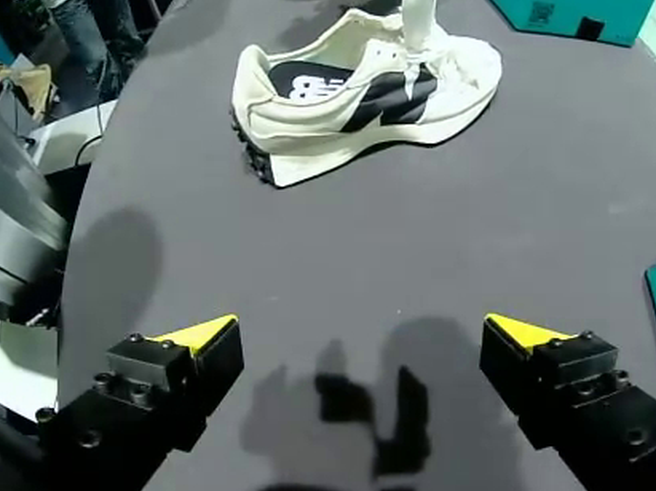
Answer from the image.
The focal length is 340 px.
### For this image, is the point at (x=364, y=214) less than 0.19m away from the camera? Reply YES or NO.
NO.

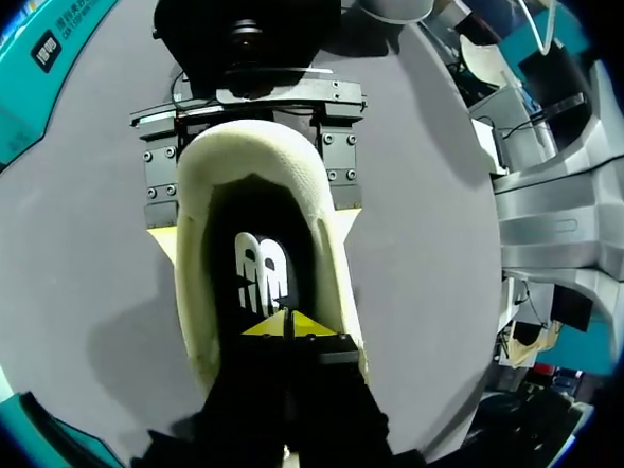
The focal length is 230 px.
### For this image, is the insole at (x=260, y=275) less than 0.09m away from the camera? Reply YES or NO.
NO.

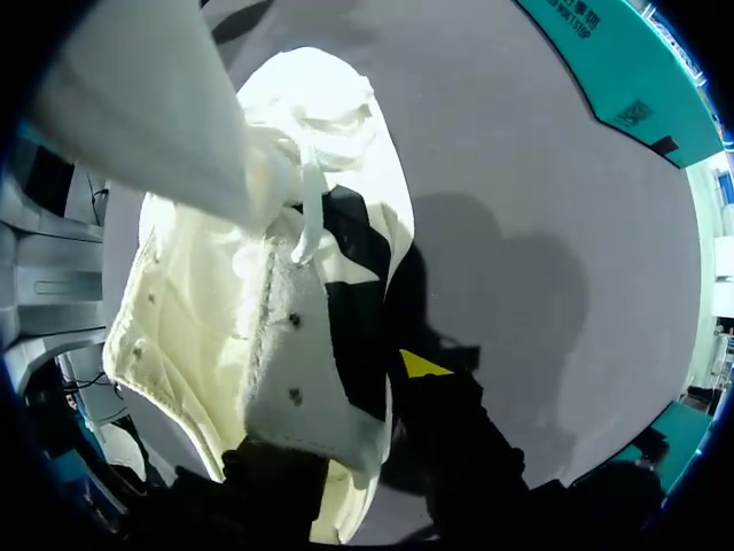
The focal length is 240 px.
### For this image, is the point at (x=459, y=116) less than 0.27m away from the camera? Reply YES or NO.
YES.

